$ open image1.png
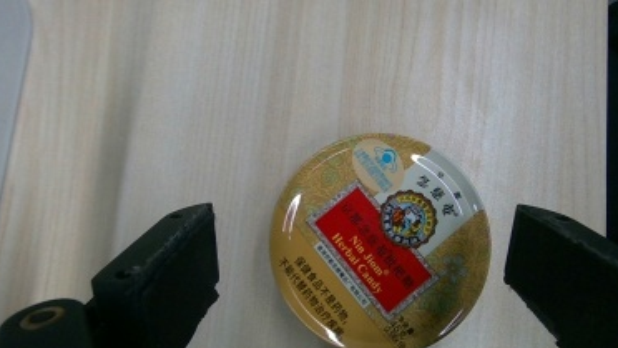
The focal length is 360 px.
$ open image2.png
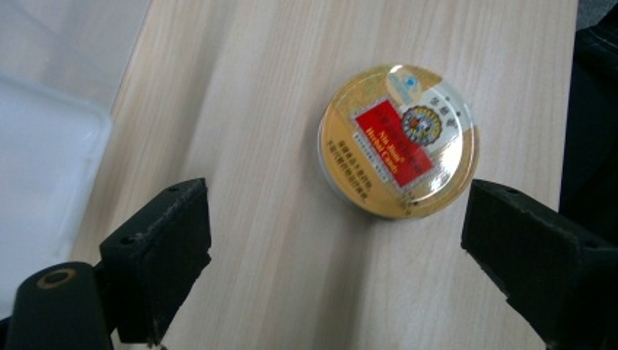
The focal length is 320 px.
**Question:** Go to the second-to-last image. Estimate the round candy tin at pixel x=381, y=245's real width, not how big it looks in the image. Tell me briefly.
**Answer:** Measured across, the round candy tin at pixel x=381, y=245 comes to 6.9 cm.

